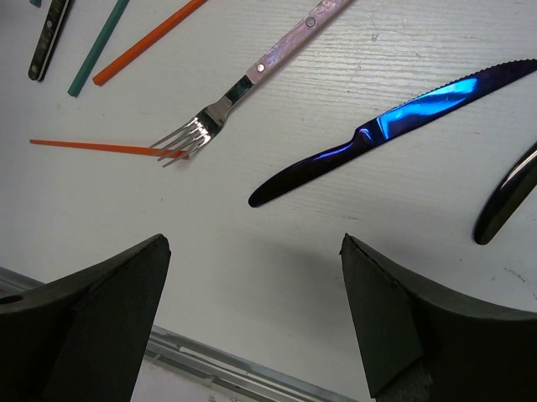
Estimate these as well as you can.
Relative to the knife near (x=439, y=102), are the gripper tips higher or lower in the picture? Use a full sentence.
The gripper tips are lower in the picture.

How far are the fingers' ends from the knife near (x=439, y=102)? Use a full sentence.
Right now, the knife near (x=439, y=102) is 161 millimetres from the gripper tips.

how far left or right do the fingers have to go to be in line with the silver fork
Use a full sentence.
For the fingers to line up with the silver fork, the hand should shift 57 millimetres left.

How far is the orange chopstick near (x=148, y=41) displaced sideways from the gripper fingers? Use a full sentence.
The TCP must translate sideways to align with the orange chopstick near (x=148, y=41), by 97 millimetres left.

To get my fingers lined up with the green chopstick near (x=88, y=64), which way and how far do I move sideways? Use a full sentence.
The lateral shift required before the jaws line up with the green chopstick near (x=88, y=64) is 160 millimetres left.

